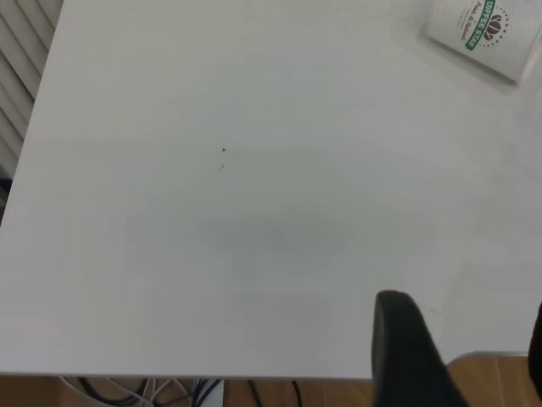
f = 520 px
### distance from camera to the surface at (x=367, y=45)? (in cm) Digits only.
62.0

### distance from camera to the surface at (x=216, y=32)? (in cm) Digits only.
63.4

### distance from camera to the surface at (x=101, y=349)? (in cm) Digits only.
47.4

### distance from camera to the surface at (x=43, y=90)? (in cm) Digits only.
60.3

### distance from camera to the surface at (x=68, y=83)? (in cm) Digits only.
60.6

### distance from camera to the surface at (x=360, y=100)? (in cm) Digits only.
58.6

